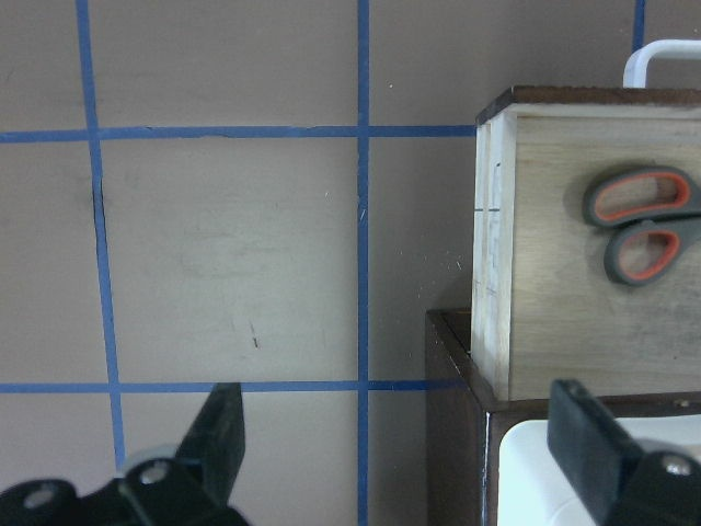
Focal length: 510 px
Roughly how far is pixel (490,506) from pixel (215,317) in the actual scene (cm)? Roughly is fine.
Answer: ~29 centimeters
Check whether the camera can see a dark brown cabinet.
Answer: yes
